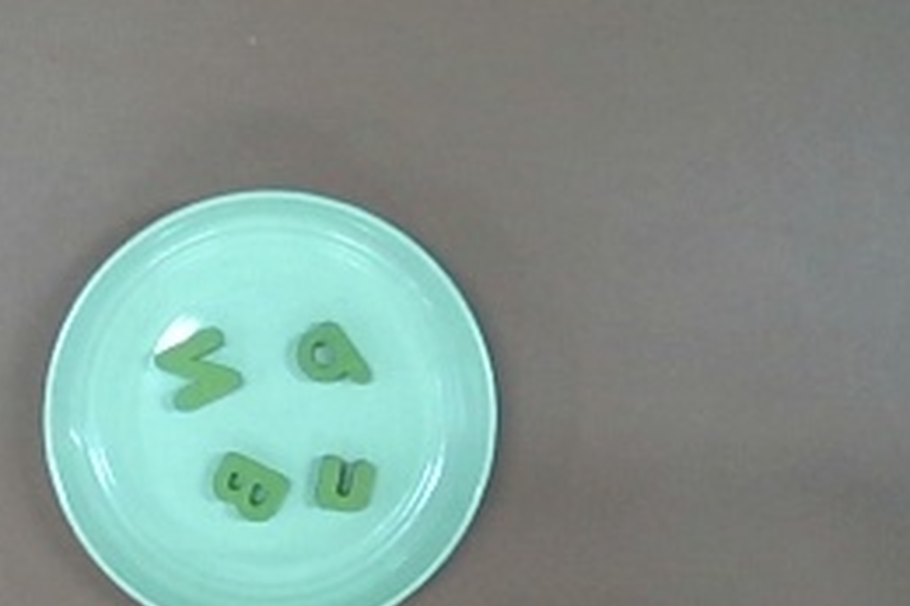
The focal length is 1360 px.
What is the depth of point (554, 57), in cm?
61.5
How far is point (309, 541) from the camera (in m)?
0.623
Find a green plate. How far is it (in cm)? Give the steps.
Position in the image: (99, 478)
Edge pixels: (43, 416), (498, 416)
Apparent span = 498 - 43 = 455 px
True span: about 20.1 cm
Depth = focal length * true span / apparent span = 1360 * 20.1 / 455 = 60.1 cm
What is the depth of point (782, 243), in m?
0.628
